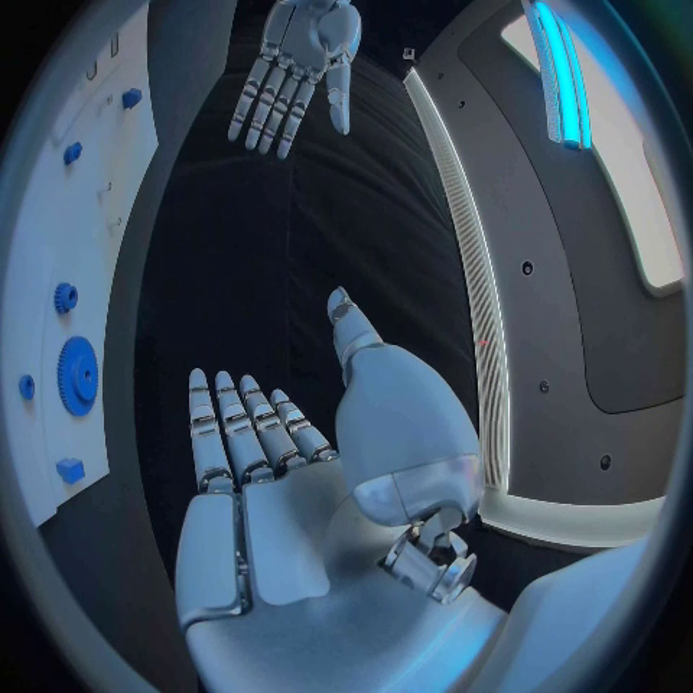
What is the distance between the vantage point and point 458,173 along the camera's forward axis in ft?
3.98

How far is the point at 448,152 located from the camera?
1.27m

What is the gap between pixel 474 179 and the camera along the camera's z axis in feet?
3.63

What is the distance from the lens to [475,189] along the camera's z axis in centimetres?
110.9

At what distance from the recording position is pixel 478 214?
3.647 feet
